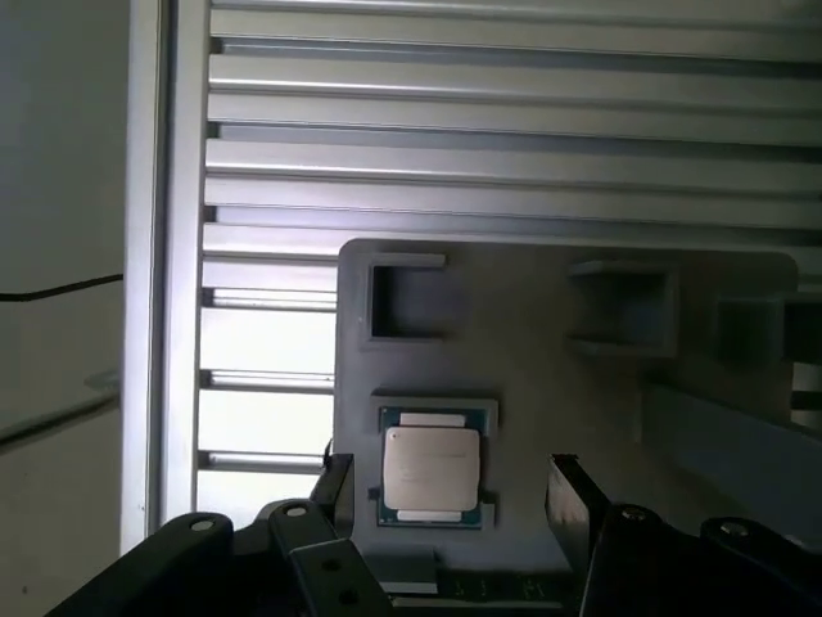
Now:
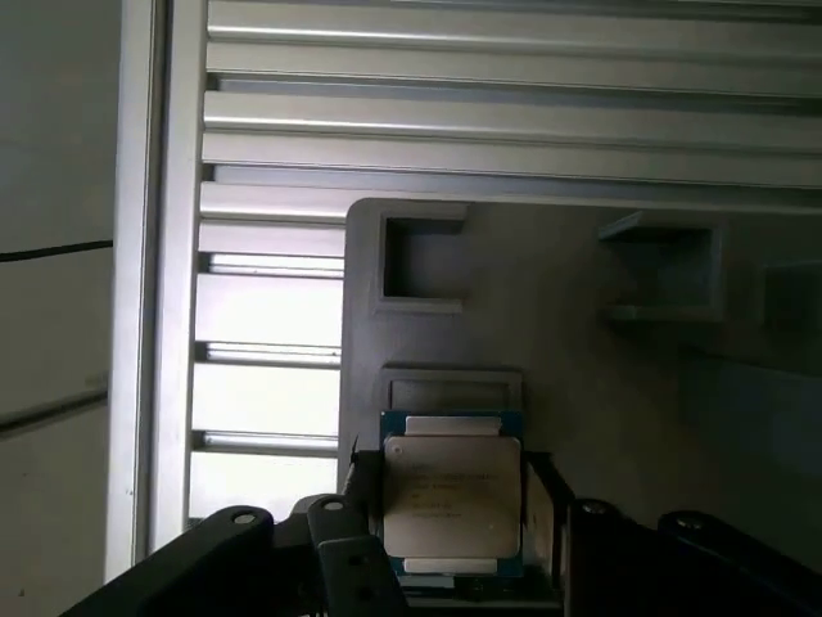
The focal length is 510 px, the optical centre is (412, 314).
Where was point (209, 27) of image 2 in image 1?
[211, 79]
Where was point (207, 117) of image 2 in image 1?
[209, 163]
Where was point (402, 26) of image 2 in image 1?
[390, 78]
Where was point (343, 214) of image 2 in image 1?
[336, 252]
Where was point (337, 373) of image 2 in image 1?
[331, 398]
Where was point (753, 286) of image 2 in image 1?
[708, 318]
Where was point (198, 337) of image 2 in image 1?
[203, 365]
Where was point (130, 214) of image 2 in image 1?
[139, 252]
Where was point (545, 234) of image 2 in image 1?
[520, 272]
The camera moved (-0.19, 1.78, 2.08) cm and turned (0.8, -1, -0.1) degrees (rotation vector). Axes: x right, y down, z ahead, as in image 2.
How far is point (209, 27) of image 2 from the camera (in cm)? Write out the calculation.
Same point in image 1: (211, 79)
Lens distortion: small
Without the rotation = (211, 79) rotated by (-0.8, 1, 0.1) degrees = (223, 89)
Shift in y = 89 - 27 = 62 px
Pixels from centre = 89 - 314 = -225 px
Depth = (focal length * move down - pixels from centre * move ahead) / shift = (510 * 1.78 - (-225) * 2.08) / 62 = (907.8 - (-468)) / 62 = 1375.8 / 62 = 22.2 cm
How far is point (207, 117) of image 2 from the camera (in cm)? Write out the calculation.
Same point in image 1: (209, 163)
Lens distortion: small
Without the rotation = (209, 163) rotated by (-0.8, 1, 0.1) degrees = (220, 171)
Shift in y = 171 - 117 = 54 px
Pixels from centre = 171 - 314 = -143 px
Depth = (focal length * move down - pixels from centre * move ahead) / shift = (510 * 1.78 - (-143) * 2.08) / 54 = (907.8 - (-297.44)) / 54 = 1205.24 / 54 = 22.3 cm
